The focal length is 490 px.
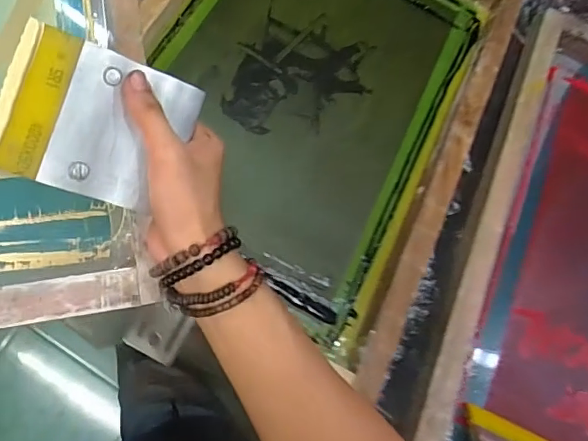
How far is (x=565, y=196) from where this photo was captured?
95.9cm

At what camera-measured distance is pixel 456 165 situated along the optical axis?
63.6cm

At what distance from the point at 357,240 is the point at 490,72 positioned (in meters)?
0.31

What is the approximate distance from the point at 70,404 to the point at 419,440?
1.13 metres

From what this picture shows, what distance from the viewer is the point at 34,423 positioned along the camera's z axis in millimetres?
1300

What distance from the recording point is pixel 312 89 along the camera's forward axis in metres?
0.67

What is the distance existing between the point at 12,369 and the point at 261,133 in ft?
3.83

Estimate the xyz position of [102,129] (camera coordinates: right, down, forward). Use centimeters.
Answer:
(-13.4, -6.3, 32.0)

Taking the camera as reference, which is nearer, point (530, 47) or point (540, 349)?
point (540, 349)

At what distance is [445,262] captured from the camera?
2.195 feet

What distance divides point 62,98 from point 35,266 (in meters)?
0.15

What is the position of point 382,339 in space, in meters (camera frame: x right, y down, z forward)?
(0.089, 0.123, 0.540)

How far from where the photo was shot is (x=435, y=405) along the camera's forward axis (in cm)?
54.1

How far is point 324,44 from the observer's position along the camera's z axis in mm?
699

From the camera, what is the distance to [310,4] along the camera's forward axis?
0.71m

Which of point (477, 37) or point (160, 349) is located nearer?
point (160, 349)

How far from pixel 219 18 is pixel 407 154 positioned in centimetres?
32.4

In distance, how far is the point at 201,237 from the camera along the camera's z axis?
1.059 feet

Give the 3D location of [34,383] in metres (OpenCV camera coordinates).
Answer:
(-0.737, 0.460, 1.332)

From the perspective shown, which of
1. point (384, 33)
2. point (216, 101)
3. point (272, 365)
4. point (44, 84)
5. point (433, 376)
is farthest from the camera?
point (384, 33)

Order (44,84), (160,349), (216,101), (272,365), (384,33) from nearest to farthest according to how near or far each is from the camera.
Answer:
(44,84), (272,365), (160,349), (216,101), (384,33)

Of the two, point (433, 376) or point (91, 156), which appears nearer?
point (91, 156)

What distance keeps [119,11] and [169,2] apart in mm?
241
